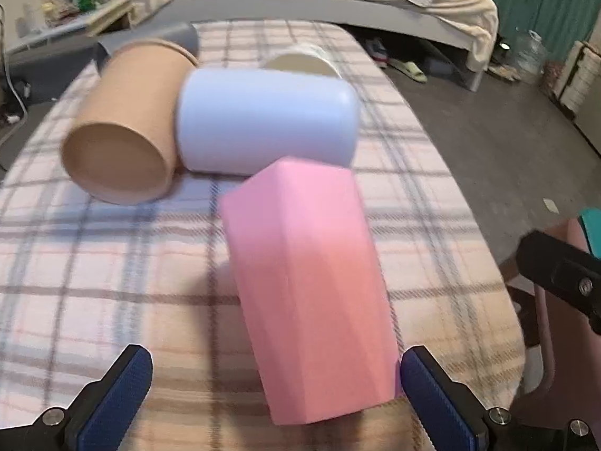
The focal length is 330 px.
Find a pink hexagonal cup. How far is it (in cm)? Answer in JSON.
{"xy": [304, 262], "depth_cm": 10.6}
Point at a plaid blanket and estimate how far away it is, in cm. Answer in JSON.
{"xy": [67, 277], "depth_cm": 16.9}
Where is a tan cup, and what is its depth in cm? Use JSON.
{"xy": [119, 149], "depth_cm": 15.9}
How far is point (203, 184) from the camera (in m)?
0.213
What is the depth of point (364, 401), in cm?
10.0
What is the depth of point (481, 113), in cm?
130.6
